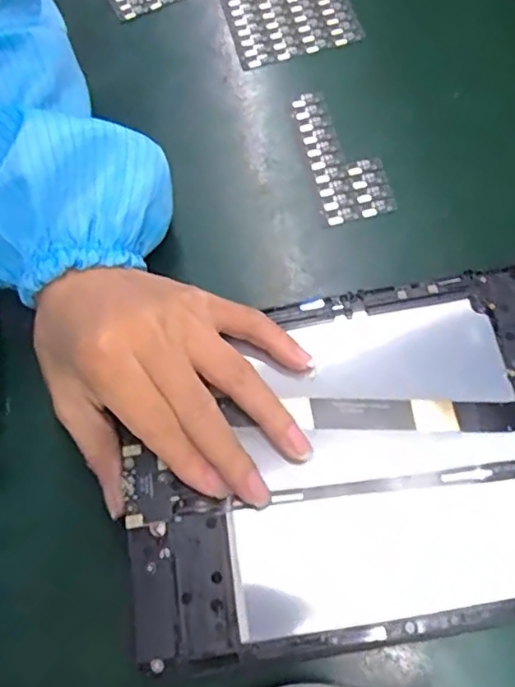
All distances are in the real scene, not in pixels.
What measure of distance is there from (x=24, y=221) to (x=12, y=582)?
0.181 m

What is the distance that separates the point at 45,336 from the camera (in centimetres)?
29.3

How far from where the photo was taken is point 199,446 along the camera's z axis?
0.881 feet

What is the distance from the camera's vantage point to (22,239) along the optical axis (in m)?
0.303

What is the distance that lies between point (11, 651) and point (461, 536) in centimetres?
30.2

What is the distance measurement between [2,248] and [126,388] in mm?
104

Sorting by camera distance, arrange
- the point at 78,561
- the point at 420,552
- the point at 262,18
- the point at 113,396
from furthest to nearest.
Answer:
the point at 420,552 > the point at 262,18 > the point at 78,561 > the point at 113,396

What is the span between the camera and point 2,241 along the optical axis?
302mm

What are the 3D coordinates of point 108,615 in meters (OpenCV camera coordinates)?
(-0.073, 0.133, 0.313)

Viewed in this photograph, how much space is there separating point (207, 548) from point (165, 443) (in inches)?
1.90

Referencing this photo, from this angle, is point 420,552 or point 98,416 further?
point 420,552

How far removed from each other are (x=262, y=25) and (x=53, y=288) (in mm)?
246

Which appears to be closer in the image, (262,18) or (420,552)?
(262,18)

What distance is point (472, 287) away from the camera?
0.965 ft

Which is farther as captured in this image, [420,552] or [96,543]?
[420,552]

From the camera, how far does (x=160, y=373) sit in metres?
0.268

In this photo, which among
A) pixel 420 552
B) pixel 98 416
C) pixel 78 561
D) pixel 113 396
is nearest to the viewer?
pixel 113 396

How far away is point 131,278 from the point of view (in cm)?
30.1

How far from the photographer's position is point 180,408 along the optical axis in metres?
0.268

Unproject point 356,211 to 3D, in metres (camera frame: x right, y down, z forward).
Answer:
(0.057, -0.076, 0.350)

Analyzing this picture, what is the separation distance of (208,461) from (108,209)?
0.445ft

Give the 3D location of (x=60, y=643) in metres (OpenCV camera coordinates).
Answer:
(-0.094, 0.144, 0.308)

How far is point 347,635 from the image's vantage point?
253 millimetres
